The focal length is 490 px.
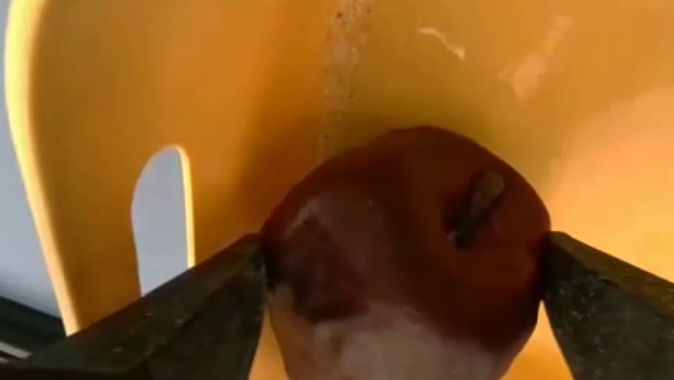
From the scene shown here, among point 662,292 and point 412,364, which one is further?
point 412,364

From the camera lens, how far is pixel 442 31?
0.376ft

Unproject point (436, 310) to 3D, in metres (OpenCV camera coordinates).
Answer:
(0.018, 0.022, 0.089)

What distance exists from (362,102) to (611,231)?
0.080 m

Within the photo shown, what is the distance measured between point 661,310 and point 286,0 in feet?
0.305

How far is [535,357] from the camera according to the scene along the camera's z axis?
0.169 meters

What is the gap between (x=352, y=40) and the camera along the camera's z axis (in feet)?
0.387

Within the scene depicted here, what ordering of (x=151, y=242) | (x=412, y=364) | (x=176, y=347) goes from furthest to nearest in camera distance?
(x=151, y=242) > (x=412, y=364) > (x=176, y=347)

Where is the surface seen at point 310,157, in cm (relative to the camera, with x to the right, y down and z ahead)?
(-0.7, -0.9, 13.8)

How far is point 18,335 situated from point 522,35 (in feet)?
0.811

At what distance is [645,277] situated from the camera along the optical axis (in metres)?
0.077

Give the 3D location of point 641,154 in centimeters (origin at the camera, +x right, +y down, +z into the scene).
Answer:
(7.8, -0.9, 12.0)

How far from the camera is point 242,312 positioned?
3.43 inches

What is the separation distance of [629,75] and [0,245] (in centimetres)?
24.2

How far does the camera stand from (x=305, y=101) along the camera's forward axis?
126 millimetres

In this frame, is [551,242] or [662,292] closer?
[662,292]

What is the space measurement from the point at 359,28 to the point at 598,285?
0.250 feet

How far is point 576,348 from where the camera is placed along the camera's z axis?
0.094 m

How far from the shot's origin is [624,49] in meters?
0.106

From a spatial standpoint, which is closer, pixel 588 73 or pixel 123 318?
pixel 123 318

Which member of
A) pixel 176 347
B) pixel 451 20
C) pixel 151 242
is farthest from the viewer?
pixel 151 242

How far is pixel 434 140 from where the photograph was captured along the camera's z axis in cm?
10.3
